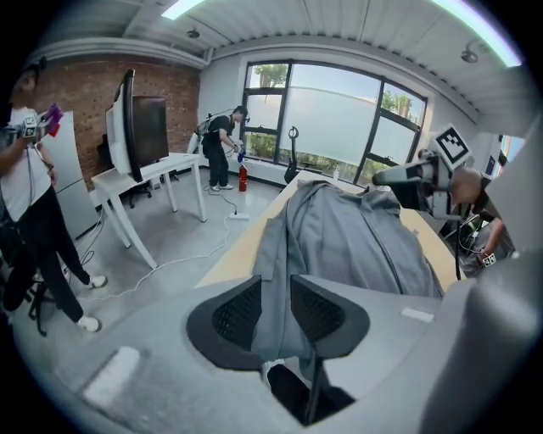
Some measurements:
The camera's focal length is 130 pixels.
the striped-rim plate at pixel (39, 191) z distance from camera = Not visible
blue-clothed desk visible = No
the white desk at pixel (158, 169) depth estimate = 0.65 m
the point at (266, 146) depth from viewpoint = 2.52 m
